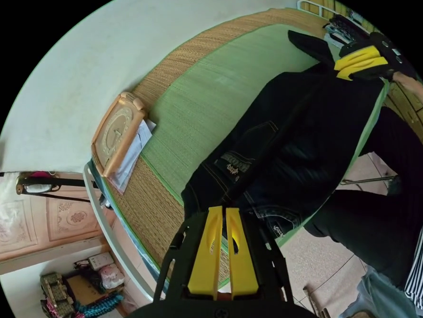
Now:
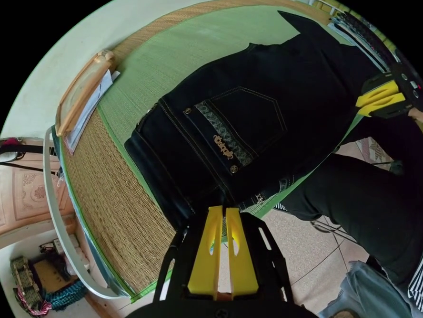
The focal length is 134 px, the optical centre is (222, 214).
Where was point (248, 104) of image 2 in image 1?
[275, 172]
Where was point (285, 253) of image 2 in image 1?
[307, 262]
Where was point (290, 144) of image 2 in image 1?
[303, 200]
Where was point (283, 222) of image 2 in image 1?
[303, 235]
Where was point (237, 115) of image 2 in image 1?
[268, 182]
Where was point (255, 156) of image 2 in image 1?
[281, 211]
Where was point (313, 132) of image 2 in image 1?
[320, 187]
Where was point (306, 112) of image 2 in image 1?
[316, 172]
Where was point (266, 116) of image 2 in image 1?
[287, 181]
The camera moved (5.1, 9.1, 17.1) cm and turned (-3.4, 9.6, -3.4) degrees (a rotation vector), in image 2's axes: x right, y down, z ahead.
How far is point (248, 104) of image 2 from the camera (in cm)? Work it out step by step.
Match in image 1: (275, 172)
Lens distortion: too large to triangulate
Depth ≈ 23.0 cm
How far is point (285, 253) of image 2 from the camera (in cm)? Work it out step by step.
Match in image 1: (307, 262)
Lens distortion: too large to triangulate
Depth ≈ 100.7 cm
